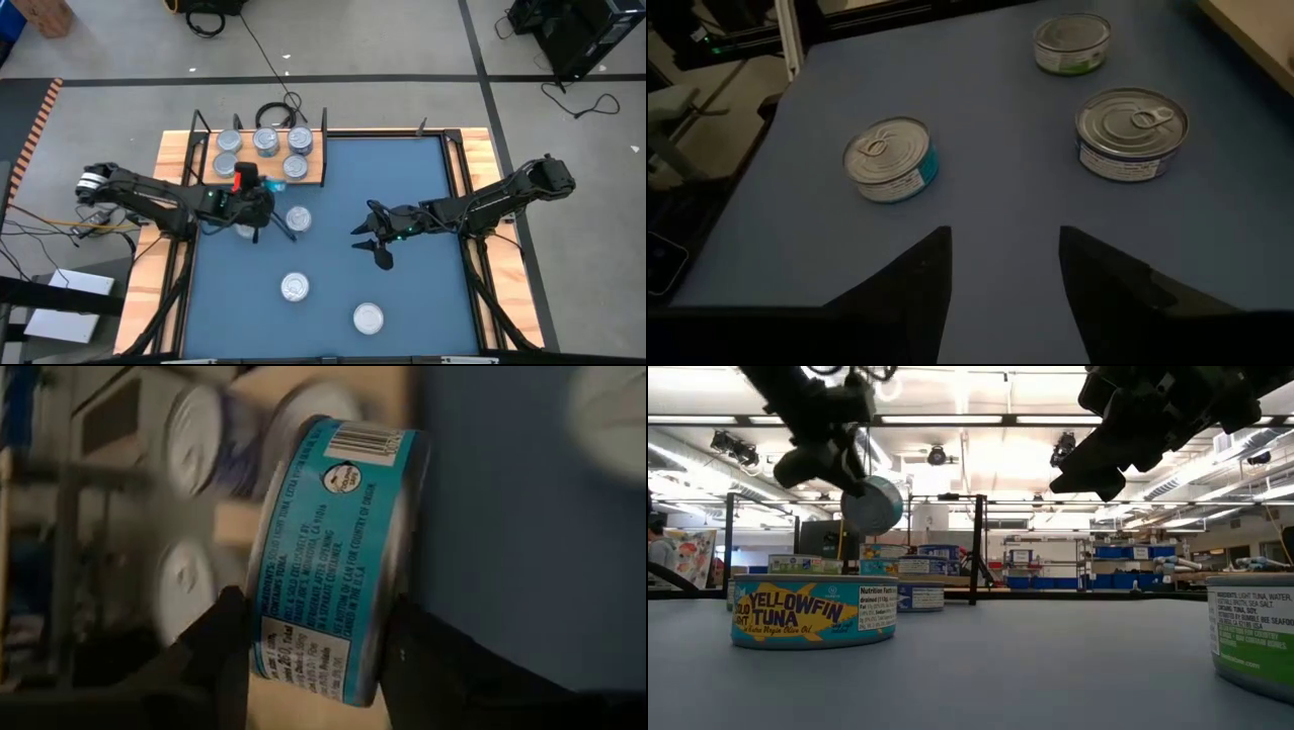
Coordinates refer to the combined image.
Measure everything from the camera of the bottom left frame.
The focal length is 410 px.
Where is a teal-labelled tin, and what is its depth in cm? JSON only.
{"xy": [336, 562], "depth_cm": 8.7}
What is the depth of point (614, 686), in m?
0.190
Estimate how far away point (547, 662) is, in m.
0.211
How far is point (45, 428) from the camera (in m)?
3.652
